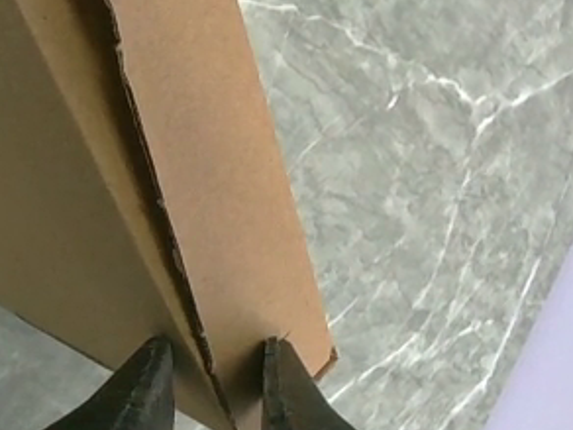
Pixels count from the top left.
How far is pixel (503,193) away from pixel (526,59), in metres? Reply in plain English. About 0.080 meters, straight-line.
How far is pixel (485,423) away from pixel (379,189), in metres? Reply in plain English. About 0.243 meters.
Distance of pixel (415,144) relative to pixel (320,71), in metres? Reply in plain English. About 0.086 meters.
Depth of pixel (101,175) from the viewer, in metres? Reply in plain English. The depth is 0.116 meters.
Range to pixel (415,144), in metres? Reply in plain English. Its depth is about 0.404 meters.
